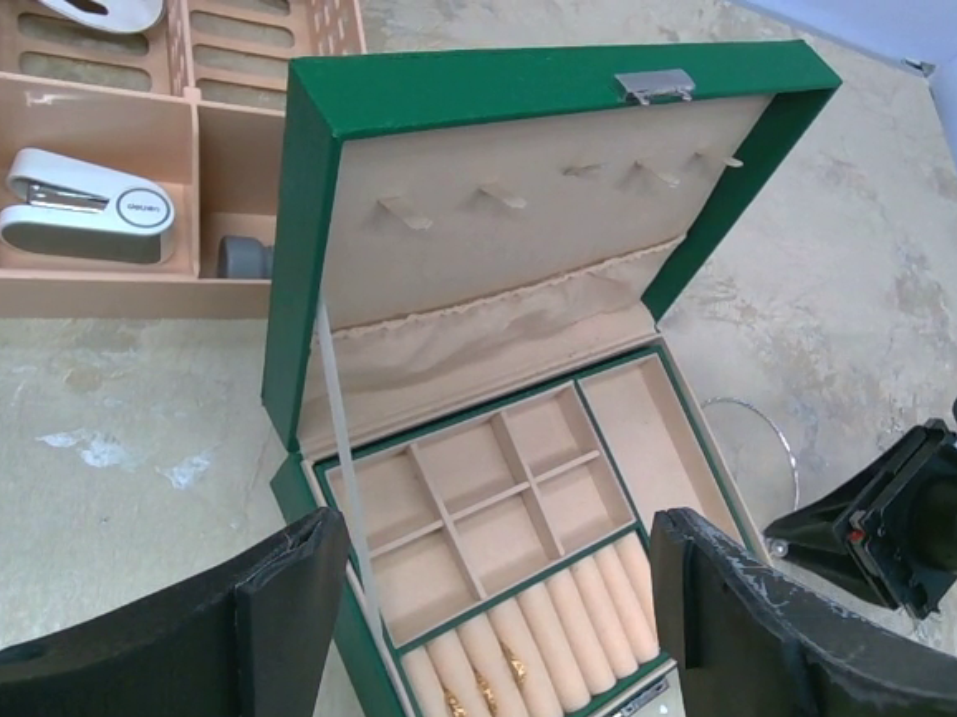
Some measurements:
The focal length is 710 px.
<question>For a time-of-flight sensor at the lens, would the green box lid or the white stapler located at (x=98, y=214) return its echo later? Answer the white stapler or the green box lid. Format: JSON</question>
<answer>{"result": "the white stapler"}</answer>
<question>Starting from the centre of the picture, which direction leads away from the white stapler, left or right? Format: JSON</question>
<answer>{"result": "right"}</answer>
<question>Moving straight from the camera at a steady speed, which of the green box lid or the white stapler would be reached later? Format: JSON</question>
<answer>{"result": "the white stapler"}</answer>
<question>Does moving the white stapler leftward, as the camera sees it, eat into the gap between it and the green box lid? Format: JSON</question>
<answer>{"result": "no"}</answer>
<question>Someone faces the lens and wants the green box lid. Starting from the box latch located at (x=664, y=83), which way should they reach, their left or right? Format: JSON</question>
<answer>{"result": "right"}</answer>
<question>To remove the box latch from the shot by discarding one half, right or left, which half goes? Format: JSON</question>
<answer>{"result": "right"}</answer>
